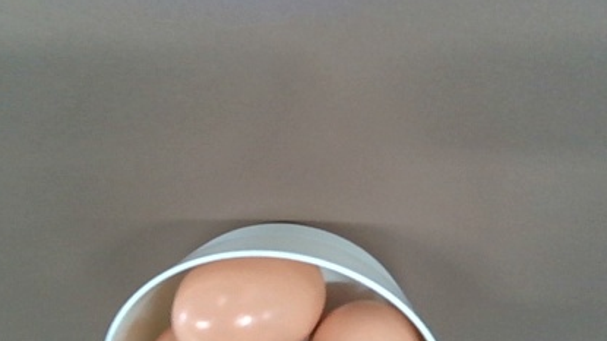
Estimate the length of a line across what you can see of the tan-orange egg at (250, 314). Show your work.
Physical size ≈ 4.9 cm
Edge pixels: (171, 314), (319, 314)
Size in the image = 319 - 171 = 148 px
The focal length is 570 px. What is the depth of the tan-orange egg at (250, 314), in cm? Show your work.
Distance = focal length * physical size / size in the image = 570 * 4.9 / 148 = 18.9 cm
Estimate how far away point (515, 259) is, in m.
0.209
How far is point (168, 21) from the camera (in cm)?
18.2
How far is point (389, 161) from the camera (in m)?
0.196
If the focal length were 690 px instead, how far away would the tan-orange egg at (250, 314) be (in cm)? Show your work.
Distance = focal length * physical size / size in the image = 690 * 4.9 / 148 = 22.8 cm
